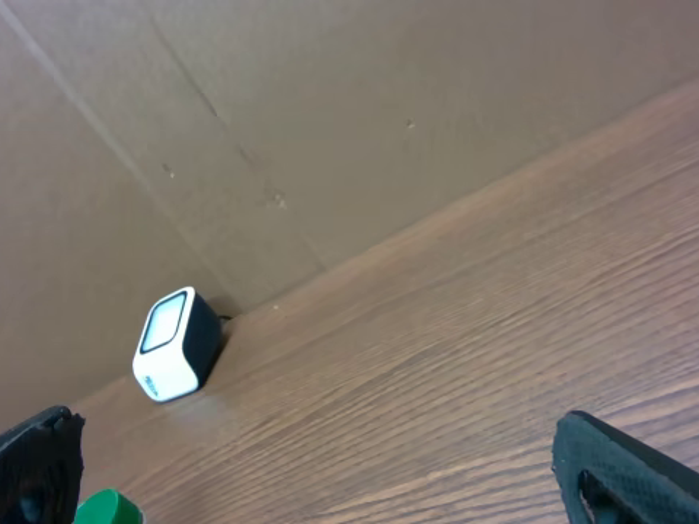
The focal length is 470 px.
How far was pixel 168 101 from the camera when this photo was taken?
56.9cm

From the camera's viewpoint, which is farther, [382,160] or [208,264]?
[208,264]

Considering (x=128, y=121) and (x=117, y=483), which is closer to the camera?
(x=117, y=483)

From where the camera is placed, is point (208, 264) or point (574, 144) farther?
point (208, 264)

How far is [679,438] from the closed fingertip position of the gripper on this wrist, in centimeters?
23.3

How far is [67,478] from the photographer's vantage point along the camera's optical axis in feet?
0.287

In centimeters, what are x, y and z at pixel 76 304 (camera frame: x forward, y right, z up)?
(72.7, -43.2, -6.8)

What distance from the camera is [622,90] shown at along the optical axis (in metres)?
0.542

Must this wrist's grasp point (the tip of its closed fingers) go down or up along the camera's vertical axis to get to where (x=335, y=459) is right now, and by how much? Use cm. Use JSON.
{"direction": "down", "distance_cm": 11.5}

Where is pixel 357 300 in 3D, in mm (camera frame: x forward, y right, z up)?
(545, 9, -44)

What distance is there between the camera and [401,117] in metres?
0.566

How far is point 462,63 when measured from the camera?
21.09 inches

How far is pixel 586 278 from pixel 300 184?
363 millimetres

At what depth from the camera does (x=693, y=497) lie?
63 mm

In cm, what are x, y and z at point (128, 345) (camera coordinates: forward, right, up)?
(75.9, -36.2, -13.7)

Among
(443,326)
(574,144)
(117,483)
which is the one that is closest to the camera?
(443,326)

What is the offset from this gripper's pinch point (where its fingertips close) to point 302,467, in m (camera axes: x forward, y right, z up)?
(0.276, -0.033, -0.128)

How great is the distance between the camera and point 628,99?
0.547 meters

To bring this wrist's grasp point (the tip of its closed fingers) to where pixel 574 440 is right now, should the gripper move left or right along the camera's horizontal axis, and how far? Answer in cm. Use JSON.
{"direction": "right", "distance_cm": 4.6}

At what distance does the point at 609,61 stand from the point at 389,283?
34.4cm

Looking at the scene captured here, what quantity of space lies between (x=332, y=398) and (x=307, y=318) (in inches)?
6.50

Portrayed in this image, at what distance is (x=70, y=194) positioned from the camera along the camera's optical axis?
0.635m

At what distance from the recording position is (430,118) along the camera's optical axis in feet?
1.856

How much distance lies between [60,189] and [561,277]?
0.632 m

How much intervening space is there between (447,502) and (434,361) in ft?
0.404

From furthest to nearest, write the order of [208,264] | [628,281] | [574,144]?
1. [208,264]
2. [574,144]
3. [628,281]

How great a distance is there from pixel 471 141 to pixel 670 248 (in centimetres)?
27.6
